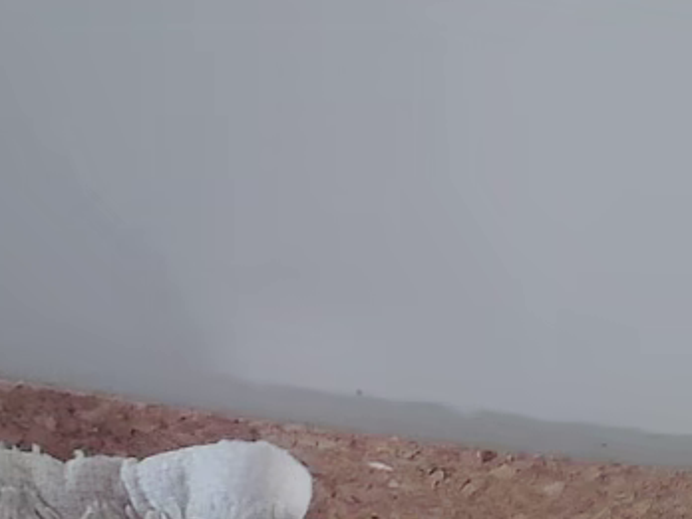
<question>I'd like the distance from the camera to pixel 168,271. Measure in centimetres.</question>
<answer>12.1cm.</answer>
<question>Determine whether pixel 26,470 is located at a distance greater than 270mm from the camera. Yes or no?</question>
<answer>No.</answer>
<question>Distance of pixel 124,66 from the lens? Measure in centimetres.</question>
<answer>12.5cm.</answer>
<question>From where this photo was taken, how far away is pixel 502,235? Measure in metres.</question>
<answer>0.118m.</answer>
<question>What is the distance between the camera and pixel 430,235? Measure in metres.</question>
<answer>0.119m.</answer>
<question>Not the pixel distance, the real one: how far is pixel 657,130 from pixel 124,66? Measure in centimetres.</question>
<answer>6.2cm.</answer>
